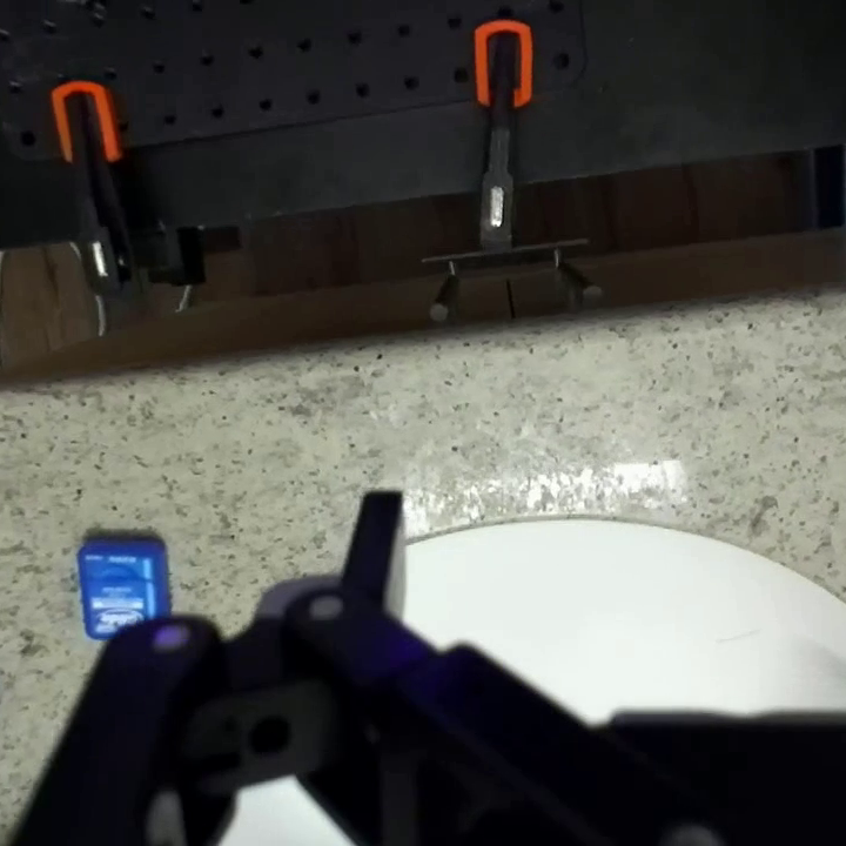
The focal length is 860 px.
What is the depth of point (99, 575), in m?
0.43
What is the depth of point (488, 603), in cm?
46.0
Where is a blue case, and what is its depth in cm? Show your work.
Pixel: (122, 562)
Edges: (80, 590), (167, 583)
Span in pixels = √((167 − 80)² + (590 − 583)²) = 87 px
Real span ≈ 4.2 cm
Distance from the camera = focal length × real span ÷ span in pixels = 860 × 4.2 ÷ 87 = 41.5 cm
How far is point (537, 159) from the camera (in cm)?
49.0
